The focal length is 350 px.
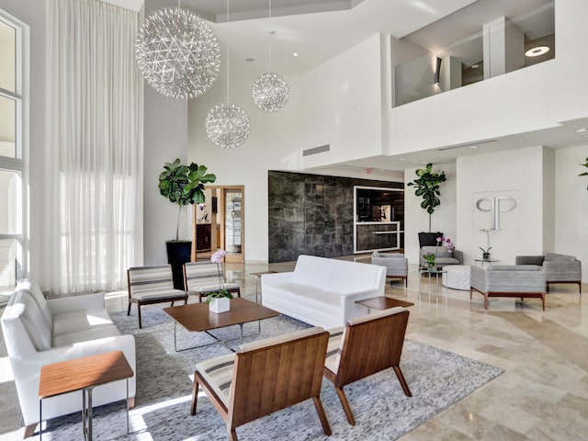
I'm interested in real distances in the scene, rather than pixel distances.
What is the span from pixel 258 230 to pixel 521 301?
7.23 meters

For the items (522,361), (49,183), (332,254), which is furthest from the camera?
(332,254)

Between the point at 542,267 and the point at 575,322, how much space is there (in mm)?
1623

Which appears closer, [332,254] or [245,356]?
[245,356]

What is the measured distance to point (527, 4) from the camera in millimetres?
7266

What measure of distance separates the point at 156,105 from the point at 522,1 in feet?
26.1

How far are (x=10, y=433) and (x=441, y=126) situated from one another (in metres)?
7.76

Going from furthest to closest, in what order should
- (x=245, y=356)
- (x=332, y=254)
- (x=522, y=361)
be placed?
(x=332, y=254) → (x=522, y=361) → (x=245, y=356)

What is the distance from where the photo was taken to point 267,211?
35.9ft

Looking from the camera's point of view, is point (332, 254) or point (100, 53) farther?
point (332, 254)

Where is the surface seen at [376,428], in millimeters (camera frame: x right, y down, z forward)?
(578, 1462, 2441)

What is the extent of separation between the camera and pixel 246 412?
206cm

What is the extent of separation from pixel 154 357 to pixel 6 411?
1232 millimetres

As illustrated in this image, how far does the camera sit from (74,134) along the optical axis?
256 inches

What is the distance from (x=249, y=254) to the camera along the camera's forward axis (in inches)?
436

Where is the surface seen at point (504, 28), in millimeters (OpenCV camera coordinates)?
(3924, -3582, 6465)

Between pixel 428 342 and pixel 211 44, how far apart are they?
4.15 m

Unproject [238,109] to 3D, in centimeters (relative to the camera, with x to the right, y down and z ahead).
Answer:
(-94, -188, 590)

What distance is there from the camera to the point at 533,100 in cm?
592

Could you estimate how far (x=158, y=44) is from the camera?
11.5 feet

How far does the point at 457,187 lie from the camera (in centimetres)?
893

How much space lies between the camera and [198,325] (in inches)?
137

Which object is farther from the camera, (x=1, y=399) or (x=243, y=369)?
(x=1, y=399)
